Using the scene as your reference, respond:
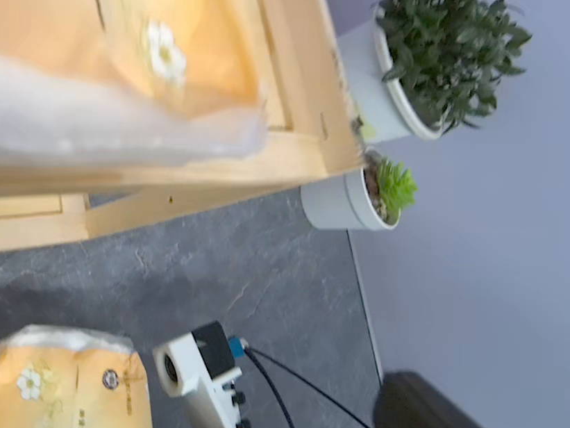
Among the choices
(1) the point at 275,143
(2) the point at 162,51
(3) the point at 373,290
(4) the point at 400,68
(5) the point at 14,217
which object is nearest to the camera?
(2) the point at 162,51

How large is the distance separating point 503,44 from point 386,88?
12.7 cm

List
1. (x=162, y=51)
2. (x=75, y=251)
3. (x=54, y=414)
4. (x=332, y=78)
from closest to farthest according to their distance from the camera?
(x=162, y=51) → (x=332, y=78) → (x=54, y=414) → (x=75, y=251)

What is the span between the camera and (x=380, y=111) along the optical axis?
1.930 ft

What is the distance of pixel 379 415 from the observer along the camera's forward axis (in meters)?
0.11

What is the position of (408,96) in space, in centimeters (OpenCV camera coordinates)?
(13.2, -12.6, 57.4)

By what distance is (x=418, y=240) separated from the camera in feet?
2.40

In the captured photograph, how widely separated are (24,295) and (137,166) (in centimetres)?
25.9

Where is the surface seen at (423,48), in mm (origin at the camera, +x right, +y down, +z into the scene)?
(148, -176, 567)

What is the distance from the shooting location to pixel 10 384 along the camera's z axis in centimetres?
24.0

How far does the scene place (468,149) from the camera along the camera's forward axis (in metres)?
0.69

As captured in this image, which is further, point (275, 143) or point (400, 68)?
point (400, 68)

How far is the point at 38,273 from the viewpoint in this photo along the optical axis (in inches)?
12.22

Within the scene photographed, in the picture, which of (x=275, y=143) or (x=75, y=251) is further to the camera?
(x=75, y=251)

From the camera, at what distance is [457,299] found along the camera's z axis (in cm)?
70.8

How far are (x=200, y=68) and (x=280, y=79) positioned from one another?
9.9cm

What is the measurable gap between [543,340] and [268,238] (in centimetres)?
33.6

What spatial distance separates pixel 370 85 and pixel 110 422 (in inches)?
17.31

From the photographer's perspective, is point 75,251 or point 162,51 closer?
point 162,51

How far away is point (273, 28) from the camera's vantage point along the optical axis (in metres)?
0.21

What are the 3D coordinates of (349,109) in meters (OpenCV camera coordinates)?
(0.027, -0.044, 0.217)

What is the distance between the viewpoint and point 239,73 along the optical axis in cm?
12.2

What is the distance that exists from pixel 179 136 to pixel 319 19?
0.14 m
